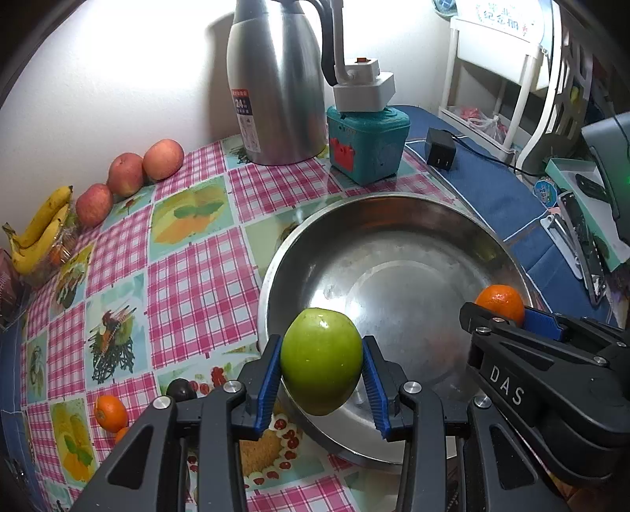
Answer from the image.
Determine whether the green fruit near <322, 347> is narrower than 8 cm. yes
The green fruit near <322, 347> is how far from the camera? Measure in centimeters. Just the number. 9
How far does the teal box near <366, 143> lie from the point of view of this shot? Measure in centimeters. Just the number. 22
